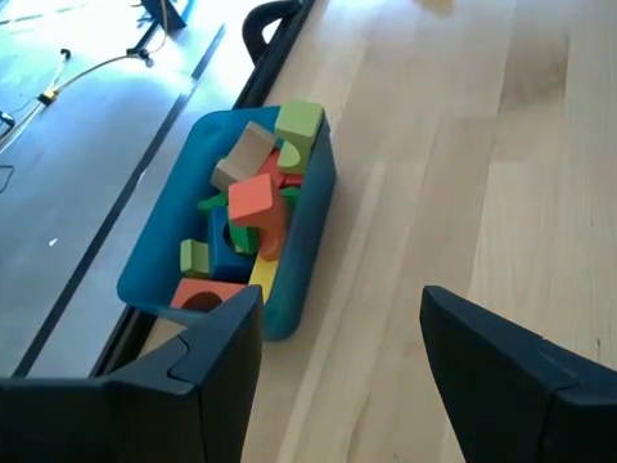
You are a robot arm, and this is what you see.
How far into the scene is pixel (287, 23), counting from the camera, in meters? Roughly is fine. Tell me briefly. In this image, the depth of pixel (287, 23) is roughly 0.51 meters.
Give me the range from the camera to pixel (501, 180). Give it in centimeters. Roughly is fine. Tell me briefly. The depth of pixel (501, 180) is 32 centimeters.
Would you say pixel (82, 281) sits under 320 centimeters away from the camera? Yes.
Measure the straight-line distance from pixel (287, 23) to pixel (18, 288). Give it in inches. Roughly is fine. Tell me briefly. Taking depth into account, pixel (287, 23) and pixel (18, 288) are 73 inches apart.
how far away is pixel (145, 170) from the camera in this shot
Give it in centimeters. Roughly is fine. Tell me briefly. Along the camera's viewing axis, pixel (145, 170) is 193 centimeters out.
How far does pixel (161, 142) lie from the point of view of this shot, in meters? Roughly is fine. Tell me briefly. Seen from the camera, pixel (161, 142) lies at a depth of 2.01 meters.
